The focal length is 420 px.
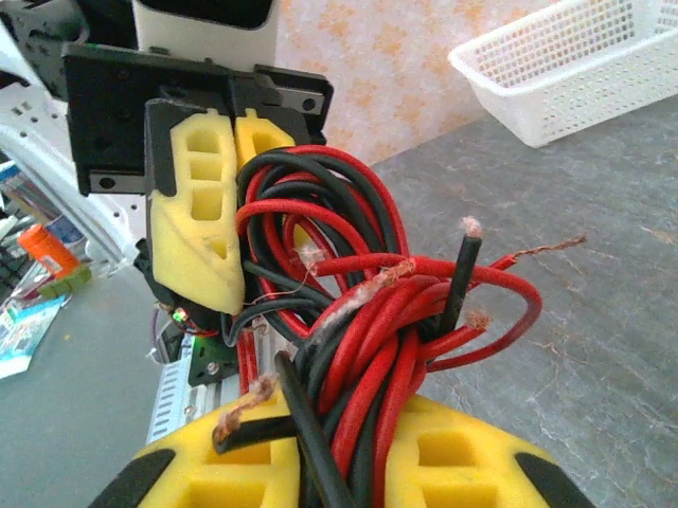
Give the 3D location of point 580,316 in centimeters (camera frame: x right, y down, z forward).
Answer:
(20.6, 5.8, 35.9)

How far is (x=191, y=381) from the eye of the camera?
46.4 cm

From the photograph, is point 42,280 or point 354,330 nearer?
point 354,330

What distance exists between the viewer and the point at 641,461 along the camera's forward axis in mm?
267

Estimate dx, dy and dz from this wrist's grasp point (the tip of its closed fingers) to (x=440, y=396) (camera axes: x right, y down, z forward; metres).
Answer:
(0.082, 0.089, 0.259)

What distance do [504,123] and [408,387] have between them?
622 mm

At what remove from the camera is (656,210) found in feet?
1.359

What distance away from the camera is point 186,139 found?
5.10 inches

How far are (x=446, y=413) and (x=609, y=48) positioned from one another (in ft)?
2.699

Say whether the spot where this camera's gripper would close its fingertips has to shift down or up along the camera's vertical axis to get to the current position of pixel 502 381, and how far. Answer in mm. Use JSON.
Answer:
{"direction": "down", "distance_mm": 74}

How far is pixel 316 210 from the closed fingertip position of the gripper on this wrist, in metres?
0.046

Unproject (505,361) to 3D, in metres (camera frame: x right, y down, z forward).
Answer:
(0.139, 0.095, 0.353)

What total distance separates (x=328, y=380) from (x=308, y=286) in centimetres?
3.5

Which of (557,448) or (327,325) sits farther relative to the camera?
(557,448)

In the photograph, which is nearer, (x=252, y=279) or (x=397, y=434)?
(x=397, y=434)

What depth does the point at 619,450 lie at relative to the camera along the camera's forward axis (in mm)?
276

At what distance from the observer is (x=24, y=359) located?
656 mm

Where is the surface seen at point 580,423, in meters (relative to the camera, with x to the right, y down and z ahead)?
(0.171, 0.125, 0.297)

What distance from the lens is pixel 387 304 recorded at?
8.0cm

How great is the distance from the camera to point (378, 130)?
75.9cm

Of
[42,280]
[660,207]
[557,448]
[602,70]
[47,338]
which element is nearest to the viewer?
[557,448]

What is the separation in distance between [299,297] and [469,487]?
5.9 centimetres

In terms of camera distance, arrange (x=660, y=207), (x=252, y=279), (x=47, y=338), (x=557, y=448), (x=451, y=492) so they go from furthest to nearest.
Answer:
(x=47, y=338) > (x=660, y=207) > (x=557, y=448) > (x=252, y=279) > (x=451, y=492)

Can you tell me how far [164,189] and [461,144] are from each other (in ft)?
1.979

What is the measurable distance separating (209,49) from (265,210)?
8.4 centimetres

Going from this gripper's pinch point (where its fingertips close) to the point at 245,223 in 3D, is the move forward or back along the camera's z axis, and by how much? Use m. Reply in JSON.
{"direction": "forward", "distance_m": 0.024}

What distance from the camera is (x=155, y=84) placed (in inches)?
5.62
